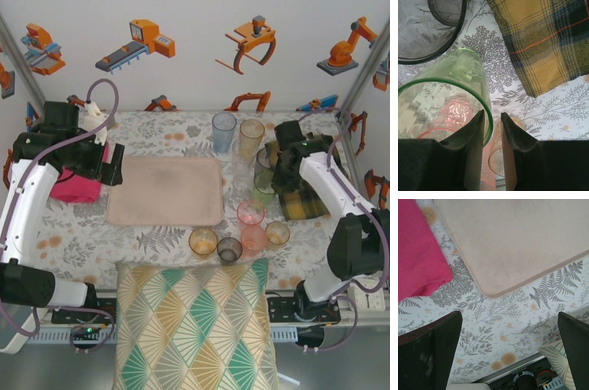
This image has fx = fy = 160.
The lateral offset of the pink cloth at column 410, row 246 from the gripper fingertips is 202 millimetres left.
The remaining forward travel before the fingers are even with the pink cloth at column 410, row 246 is 191 millimetres.
